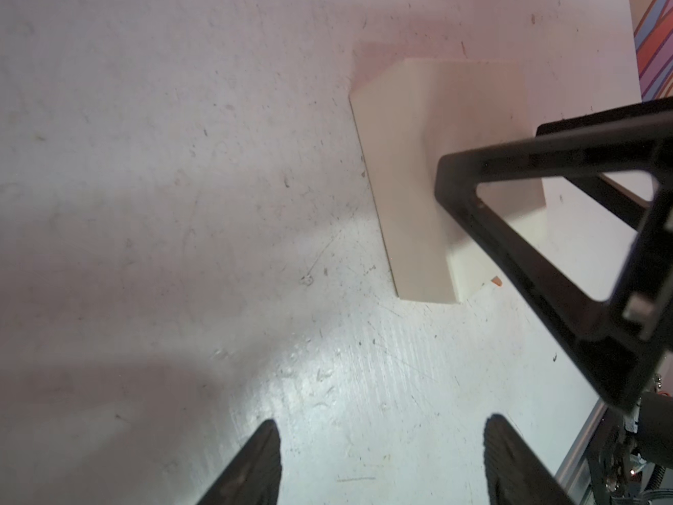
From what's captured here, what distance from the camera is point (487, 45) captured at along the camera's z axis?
0.699 feet

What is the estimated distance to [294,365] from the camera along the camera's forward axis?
13.3cm

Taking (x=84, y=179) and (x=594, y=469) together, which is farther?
(x=594, y=469)

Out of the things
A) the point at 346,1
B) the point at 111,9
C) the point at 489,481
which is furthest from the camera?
the point at 346,1

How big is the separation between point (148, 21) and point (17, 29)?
0.030 m

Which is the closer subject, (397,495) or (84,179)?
(84,179)

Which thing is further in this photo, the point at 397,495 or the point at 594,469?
the point at 594,469

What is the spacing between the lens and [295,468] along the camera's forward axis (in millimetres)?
132

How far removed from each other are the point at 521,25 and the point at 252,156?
242 millimetres

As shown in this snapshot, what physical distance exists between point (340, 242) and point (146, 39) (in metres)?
0.089

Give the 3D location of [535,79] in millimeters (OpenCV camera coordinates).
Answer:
(157, -127, 250)

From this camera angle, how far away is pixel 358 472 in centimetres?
14.8

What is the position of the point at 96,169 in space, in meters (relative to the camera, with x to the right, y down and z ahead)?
(-0.065, -0.021, 0.103)

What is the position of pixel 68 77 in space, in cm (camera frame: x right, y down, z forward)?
(-7.0, -4.4, 10.0)

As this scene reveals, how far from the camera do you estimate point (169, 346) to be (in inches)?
4.38

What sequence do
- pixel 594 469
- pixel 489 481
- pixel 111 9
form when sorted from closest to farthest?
pixel 489 481 → pixel 111 9 → pixel 594 469

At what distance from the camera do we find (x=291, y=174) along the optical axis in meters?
0.134

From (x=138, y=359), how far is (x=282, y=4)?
126 mm

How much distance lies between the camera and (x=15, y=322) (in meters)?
0.094

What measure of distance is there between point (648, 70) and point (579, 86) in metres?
0.297

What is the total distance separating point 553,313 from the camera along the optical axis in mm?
94

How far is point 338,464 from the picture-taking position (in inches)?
5.60
